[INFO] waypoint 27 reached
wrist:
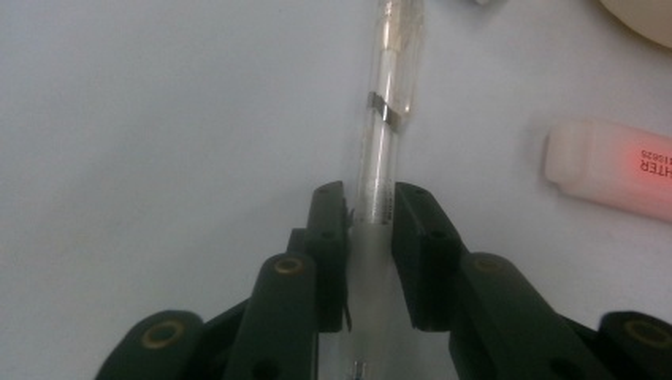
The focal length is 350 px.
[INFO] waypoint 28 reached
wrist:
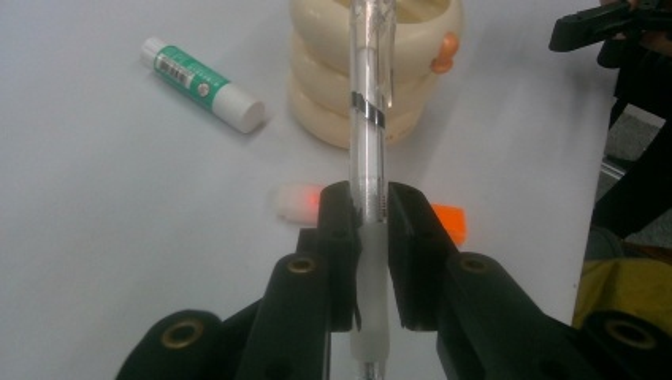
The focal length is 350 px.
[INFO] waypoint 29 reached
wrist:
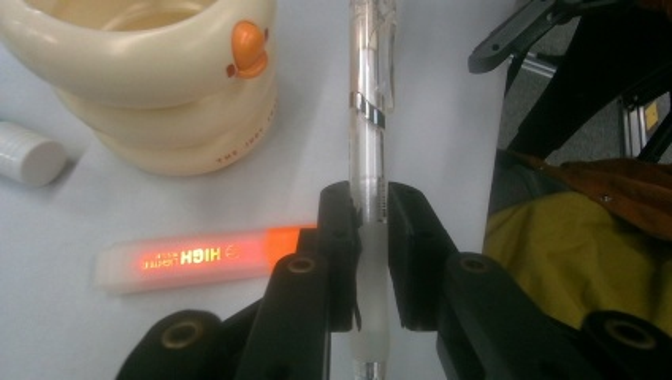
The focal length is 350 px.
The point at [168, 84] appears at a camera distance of 0.123 m.
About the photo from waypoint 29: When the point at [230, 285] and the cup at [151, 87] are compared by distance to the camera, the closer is the cup at [151, 87].
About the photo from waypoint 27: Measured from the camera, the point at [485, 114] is 0.120 m away.
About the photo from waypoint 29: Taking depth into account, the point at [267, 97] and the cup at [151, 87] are 0.074 m apart.
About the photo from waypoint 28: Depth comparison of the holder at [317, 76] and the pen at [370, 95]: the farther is the holder.
